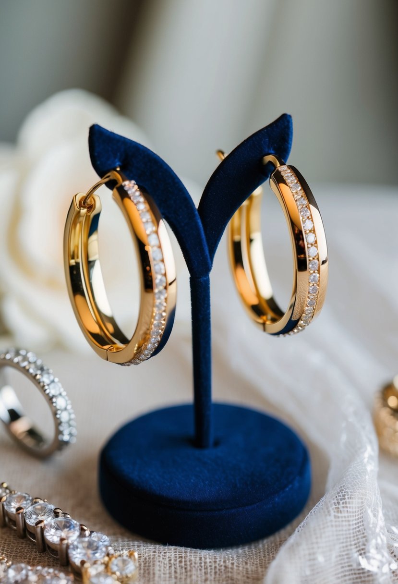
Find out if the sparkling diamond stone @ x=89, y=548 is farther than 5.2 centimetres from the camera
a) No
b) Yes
b

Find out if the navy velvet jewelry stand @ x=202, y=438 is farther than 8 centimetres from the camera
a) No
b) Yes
b

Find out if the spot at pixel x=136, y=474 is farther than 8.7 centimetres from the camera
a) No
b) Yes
b

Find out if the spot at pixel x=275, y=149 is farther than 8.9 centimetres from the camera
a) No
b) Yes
b

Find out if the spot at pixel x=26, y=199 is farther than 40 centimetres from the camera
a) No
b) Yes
a

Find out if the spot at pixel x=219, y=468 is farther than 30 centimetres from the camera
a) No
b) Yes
a

